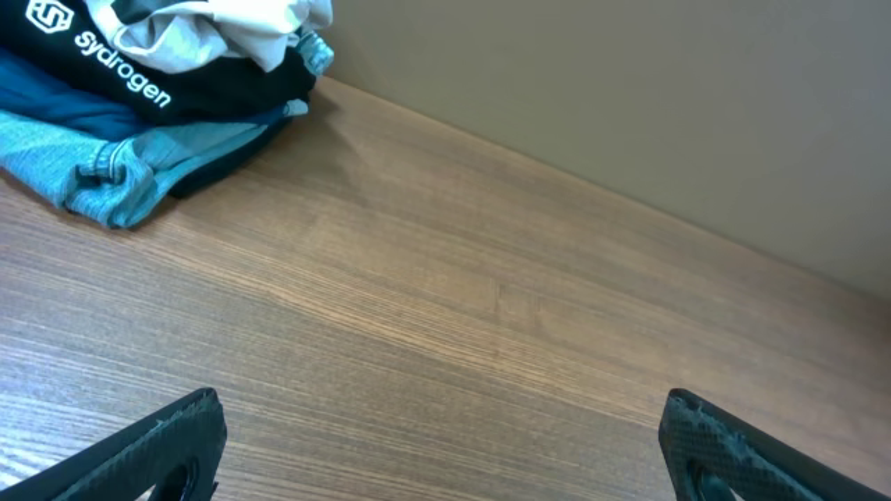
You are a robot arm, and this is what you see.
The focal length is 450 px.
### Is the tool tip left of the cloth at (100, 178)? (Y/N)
N

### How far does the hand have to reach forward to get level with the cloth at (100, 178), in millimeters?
201 mm

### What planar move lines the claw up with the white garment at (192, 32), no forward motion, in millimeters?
left: 162 mm and up: 72 mm

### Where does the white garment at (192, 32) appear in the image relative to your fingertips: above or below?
above

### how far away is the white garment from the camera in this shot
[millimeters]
285 mm

